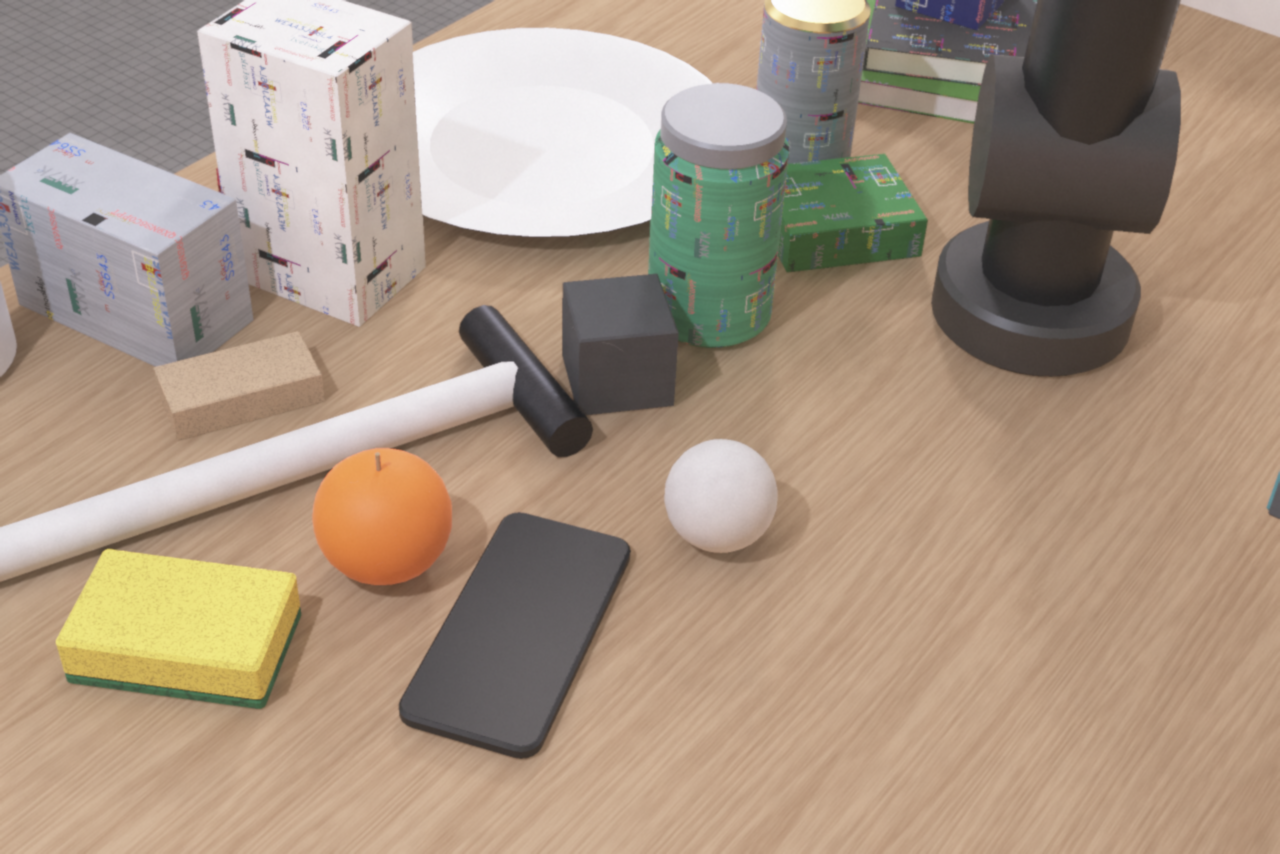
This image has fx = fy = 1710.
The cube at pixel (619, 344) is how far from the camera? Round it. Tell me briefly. I'd say 0.91m.
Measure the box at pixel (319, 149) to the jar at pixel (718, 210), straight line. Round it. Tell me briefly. That's roughly 0.22m.
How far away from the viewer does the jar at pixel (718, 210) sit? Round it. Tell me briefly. Its depth is about 0.92m.
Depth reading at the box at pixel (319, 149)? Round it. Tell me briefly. I'd estimate 0.92m.
